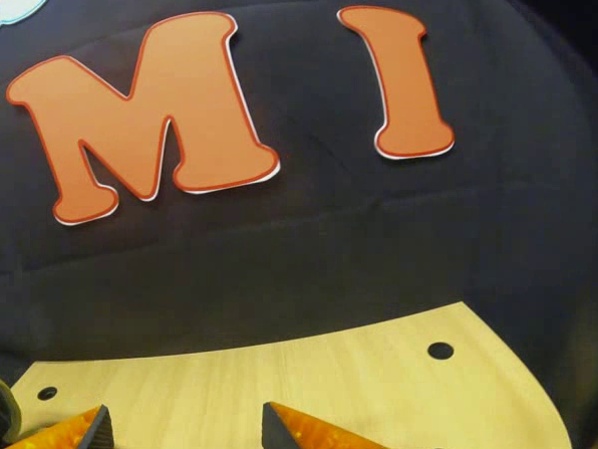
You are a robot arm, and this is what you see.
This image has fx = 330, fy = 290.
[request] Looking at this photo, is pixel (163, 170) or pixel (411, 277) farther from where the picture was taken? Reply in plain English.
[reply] Pixel (411, 277), by depth.
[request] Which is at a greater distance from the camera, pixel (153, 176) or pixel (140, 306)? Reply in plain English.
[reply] Pixel (140, 306) sits farther back.
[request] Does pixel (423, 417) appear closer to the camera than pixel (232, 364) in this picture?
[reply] Yes
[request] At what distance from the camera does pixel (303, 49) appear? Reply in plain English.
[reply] Close to 41.5 centimetres.
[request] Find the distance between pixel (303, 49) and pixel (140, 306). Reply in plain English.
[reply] They're about 55.8 centimetres apart.
